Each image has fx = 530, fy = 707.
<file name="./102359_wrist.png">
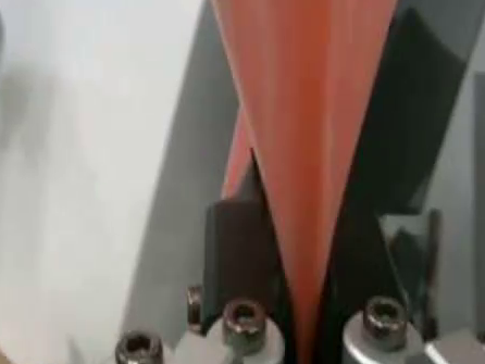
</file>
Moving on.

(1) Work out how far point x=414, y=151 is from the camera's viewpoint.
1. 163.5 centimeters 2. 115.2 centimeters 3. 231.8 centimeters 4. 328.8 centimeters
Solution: 2
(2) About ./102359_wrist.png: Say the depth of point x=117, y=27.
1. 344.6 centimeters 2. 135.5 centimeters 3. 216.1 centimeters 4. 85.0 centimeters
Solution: 4
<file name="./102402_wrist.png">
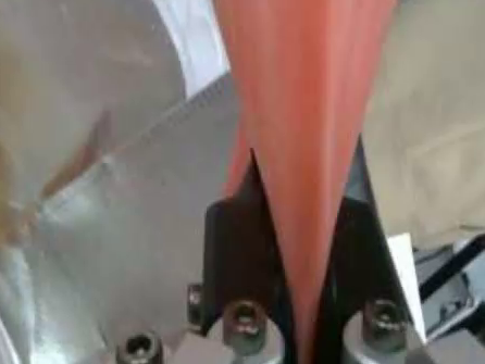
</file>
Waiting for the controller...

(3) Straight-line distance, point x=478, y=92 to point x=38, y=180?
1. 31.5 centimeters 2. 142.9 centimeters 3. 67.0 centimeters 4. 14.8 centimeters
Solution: 3
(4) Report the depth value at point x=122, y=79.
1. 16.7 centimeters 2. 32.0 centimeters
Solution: 2
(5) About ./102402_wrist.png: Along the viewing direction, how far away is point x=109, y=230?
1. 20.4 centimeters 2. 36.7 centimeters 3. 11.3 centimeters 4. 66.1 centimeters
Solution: 2
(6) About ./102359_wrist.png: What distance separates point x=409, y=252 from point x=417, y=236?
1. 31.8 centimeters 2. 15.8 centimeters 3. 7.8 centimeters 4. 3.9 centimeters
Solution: 3
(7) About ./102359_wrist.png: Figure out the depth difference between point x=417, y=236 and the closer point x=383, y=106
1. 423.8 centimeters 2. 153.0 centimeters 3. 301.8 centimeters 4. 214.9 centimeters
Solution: 2
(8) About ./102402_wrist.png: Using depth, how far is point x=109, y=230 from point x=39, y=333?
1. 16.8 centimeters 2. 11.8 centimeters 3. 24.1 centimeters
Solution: 2
